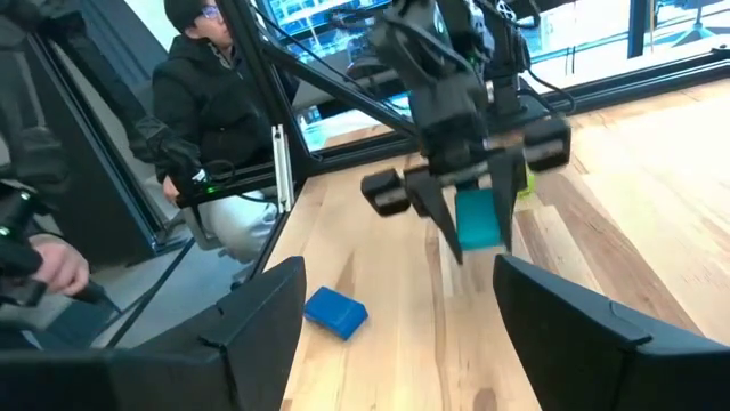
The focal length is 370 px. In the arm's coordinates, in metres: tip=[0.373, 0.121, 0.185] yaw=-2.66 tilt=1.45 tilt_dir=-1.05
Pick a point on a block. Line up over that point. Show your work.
Block: pixel (481, 219)
Going straight down, the gripper lands: below the picture
Error right in the picture ≈ 0.048 m
Error up in the picture ≈ 0.178 m
Picture right, in the arm's axes = (cos(yaw), sin(yaw)) = (cos(-2.66), sin(-2.66)) = (-0.886, -0.463)
Picture up, in the arm's axes = (-sin(yaw), cos(yaw)) = (0.463, -0.886)
Move = error right × picture right + error up × picture up = 0.048 × (-0.886, -0.463) + 0.178 × (0.463, -0.886) = (0.040, -0.180) m
New position = tip + move = (0.373, 0.121) + (0.040, -0.180) = (0.413, -0.059) m
Length of the move = √(0.040² + (-0.180)²) = 0.184 m
Lined up before the move (within 0.02 m)? 0.184 ≥ 0.02, so no
